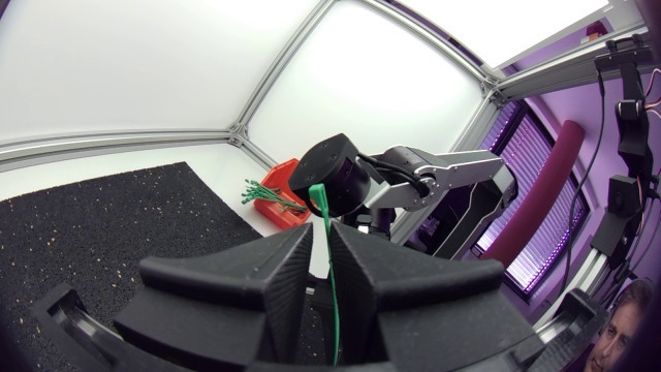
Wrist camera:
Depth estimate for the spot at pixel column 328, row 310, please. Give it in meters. roughly 0.178 m
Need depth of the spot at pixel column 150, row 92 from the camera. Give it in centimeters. roughly 43.0 cm
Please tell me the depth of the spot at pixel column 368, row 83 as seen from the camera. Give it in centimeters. roughly 78.3 cm
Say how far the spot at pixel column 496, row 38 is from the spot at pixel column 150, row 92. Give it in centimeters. roughly 94.6 cm
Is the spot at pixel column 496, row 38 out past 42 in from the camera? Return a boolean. false
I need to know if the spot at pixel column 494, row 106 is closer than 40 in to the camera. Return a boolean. true
